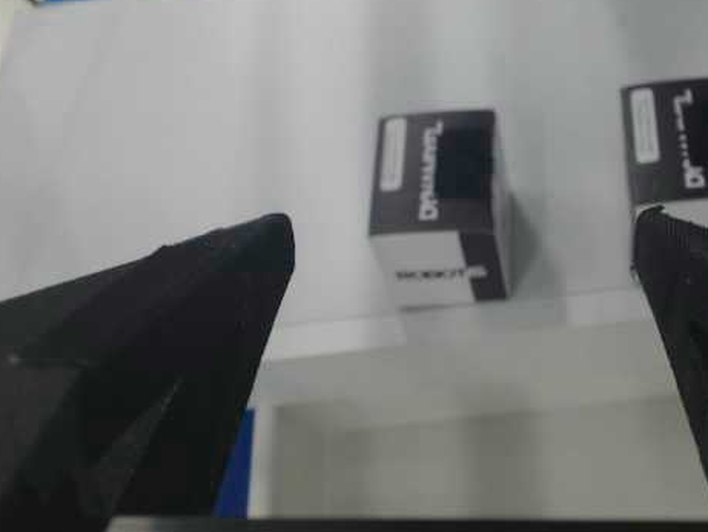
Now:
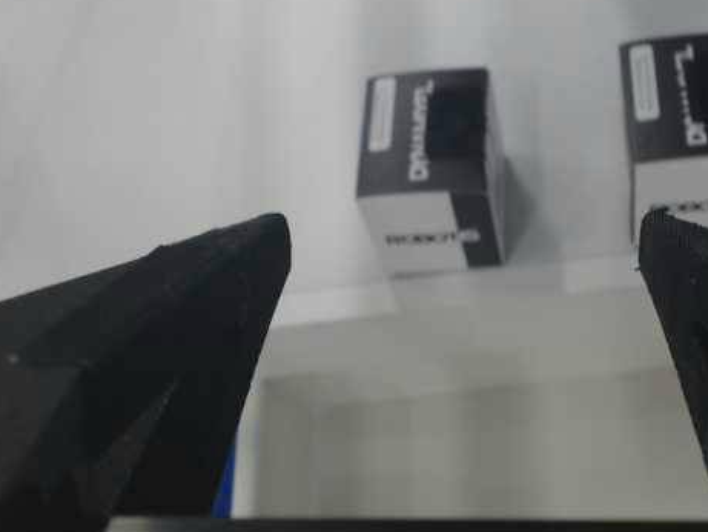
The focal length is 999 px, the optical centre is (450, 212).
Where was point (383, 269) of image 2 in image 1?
[393, 303]
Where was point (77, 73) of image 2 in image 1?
[97, 106]
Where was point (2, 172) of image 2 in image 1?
[24, 204]
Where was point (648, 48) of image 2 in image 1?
[649, 92]
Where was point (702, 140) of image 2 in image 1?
[700, 183]
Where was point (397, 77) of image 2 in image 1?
[407, 118]
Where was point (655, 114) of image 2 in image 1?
[655, 157]
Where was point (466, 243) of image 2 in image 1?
[473, 279]
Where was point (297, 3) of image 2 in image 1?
[309, 40]
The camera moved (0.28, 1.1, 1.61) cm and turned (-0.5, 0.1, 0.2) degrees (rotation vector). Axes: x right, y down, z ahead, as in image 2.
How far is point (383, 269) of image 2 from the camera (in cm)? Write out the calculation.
In image 1: (393, 303)
Lens distortion: small
Corrected for the turn = (393, 303) rotated by (0.5, -0.1, -0.2) degrees = (392, 294)
Shift in y = 294 − 269 = 25 px
Pixels from centre = 294 − 212 = 82 px
Depth = (focal length × move down − pixels from centre × move ahead) / shift = (999 × 1.1 − 82 × 1.61) / 25 = (1098.9 − 132.02) / 25 = 966.88 / 25 = 38.7 cm
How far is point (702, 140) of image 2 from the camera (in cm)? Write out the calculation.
In image 1: (700, 183)
Lens distortion: small
Corrected for the turn = (700, 183) rotated by (0.5, -0.1, -0.2) degrees = (698, 173)
Shift in y = 173 − 140 = 33 px
Pixels from centre = 173 − 212 = -39 px
Depth = (focal length × move down − pixels from centre × move ahead) / shift = (999 × 1.1 − (-39) × 1.61) / 33 = (1098.9 − (-62.79)) / 33 = 1161.69 / 33 = 35.2 cm
